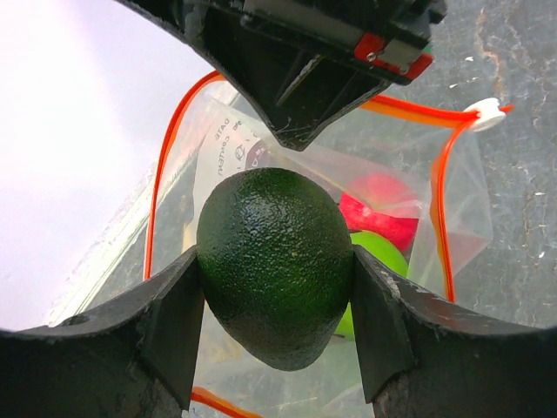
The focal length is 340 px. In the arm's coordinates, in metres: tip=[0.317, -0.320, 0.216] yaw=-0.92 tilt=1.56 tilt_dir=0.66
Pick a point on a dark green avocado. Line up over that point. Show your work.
Dark green avocado: pixel (273, 261)
Spot straight below the gripper: (278, 252)
Gap right in the picture ≈ 0.014 m
Gap up in the picture ≈ -0.022 m
Picture right, in the arm's axes = (cos(yaw), sin(yaw)) = (cos(-0.92), sin(-0.92)) = (0.606, -0.796)
Picture up, in the arm's axes = (-sin(yaw), cos(yaw)) = (0.796, 0.606)
Move = gap right * picture right + gap up * picture up = 0.014 * (0.606, -0.796) + (-0.022) * (0.796, 0.606) = (-0.009, -0.024) m
New position = tip + move = (0.317, -0.320) + (-0.009, -0.024) = (0.308, -0.344) m
Length of the move = sqrt((-0.009)^2 + (-0.024)^2) = 0.026 m
Lined up already (within 0.02 m)? 0.026 >= 0.02, so no
